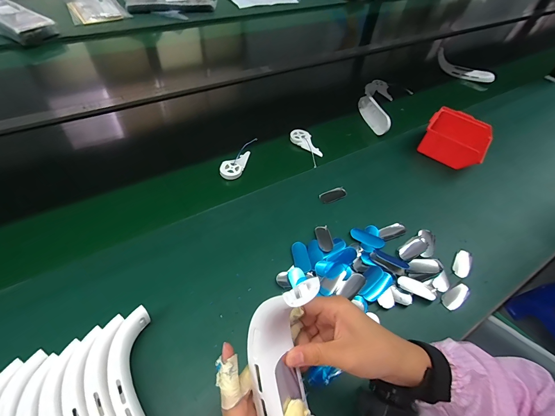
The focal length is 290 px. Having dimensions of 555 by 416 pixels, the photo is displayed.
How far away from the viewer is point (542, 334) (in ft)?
3.388

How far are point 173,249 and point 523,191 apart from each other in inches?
27.47

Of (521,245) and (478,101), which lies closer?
(521,245)

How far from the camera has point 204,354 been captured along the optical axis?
15.07 inches

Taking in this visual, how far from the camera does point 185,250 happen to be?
0.460 m

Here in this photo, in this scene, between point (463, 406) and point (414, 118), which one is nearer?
point (463, 406)

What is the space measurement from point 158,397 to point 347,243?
1.144ft

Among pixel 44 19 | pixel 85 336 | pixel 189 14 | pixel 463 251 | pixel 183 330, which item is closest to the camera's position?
pixel 85 336

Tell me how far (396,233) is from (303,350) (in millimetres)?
330

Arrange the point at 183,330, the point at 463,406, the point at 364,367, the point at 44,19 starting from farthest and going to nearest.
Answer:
the point at 44,19, the point at 183,330, the point at 463,406, the point at 364,367

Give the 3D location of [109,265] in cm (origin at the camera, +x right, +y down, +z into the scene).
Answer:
(-26.9, 9.1, 46.6)

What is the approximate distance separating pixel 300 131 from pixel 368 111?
0.694 feet

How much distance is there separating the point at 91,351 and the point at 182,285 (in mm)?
130

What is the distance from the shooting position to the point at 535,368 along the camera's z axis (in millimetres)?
338

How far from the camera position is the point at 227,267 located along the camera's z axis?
0.455 meters

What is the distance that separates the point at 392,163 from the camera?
65.3 centimetres

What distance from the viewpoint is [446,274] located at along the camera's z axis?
1.563 ft

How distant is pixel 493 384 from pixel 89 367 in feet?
1.396

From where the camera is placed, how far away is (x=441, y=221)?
1.767 ft

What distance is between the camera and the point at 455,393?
29.2cm

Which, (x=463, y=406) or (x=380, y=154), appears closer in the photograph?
(x=463, y=406)

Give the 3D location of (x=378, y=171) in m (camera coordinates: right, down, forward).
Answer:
(0.222, -0.081, 0.642)

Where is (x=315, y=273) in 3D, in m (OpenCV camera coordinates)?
(0.060, 0.102, 0.457)
